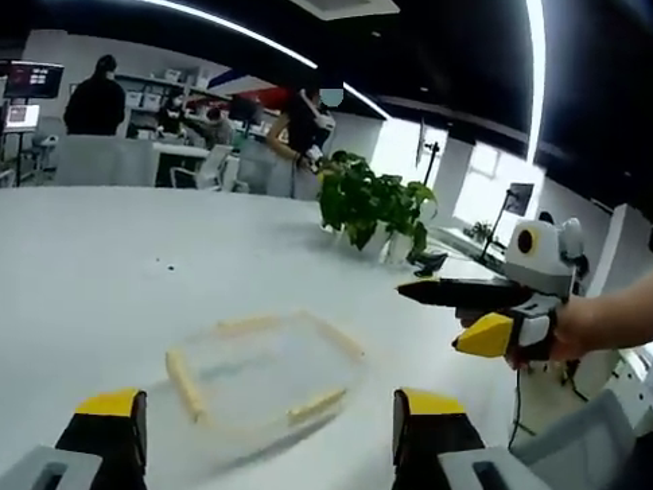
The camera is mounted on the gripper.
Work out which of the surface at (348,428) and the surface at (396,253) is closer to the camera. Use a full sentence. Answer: Looking at the surface at (348,428) and the surface at (396,253), the camera sits closer to the surface at (348,428).
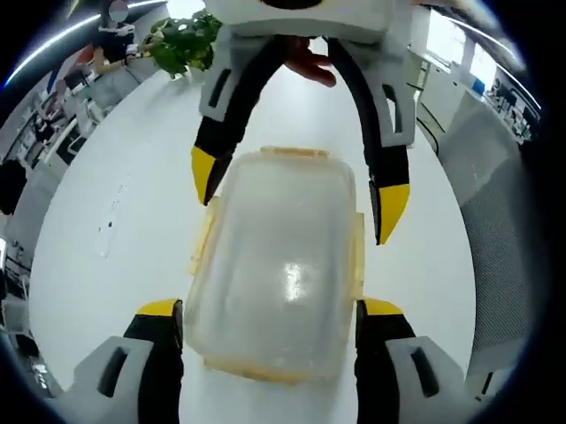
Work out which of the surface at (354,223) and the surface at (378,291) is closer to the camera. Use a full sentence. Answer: Looking at the surface at (354,223) and the surface at (378,291), the camera sits closer to the surface at (378,291).
